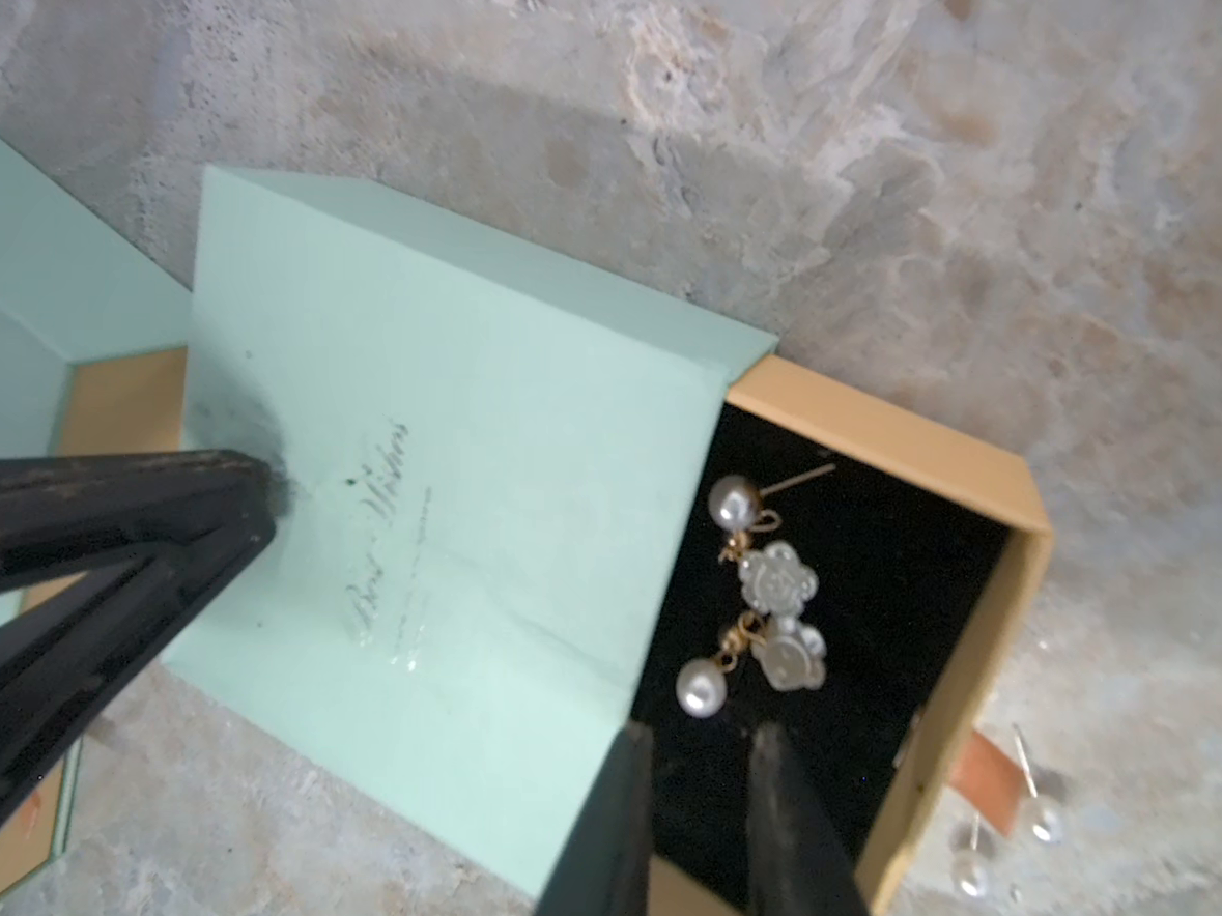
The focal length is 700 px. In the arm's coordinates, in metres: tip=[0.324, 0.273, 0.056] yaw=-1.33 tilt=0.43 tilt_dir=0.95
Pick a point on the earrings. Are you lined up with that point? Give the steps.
Earrings: pixel (769, 589)
Going straight down, the gripper lands at: (748, 685)
Offset right in the image ~ 0.003 m
Offset up in the image ~ 0.017 m
Image right, in the arm's axes = (cos(yaw), sin(yaw)) = (cos(-1.33), sin(-1.33)) = (0.238, -0.971)
Image up, in the arm's axes = (-sin(yaw), cos(yaw)) = (0.971, 0.238)
Move = offset right * image right + offset up * image up = 0.003 * (0.238, -0.971) + 0.017 * (0.971, 0.238) = (0.017, 0.001) m
Goal = tip + move = (0.324, 0.273) + (0.017, 0.001) = (0.341, 0.274) m
Distance to move = sqrt(0.017**2 + 0.001**2) = 0.017 m
Lined up (within 0.02 m)? 0.017 < 0.02, so yes
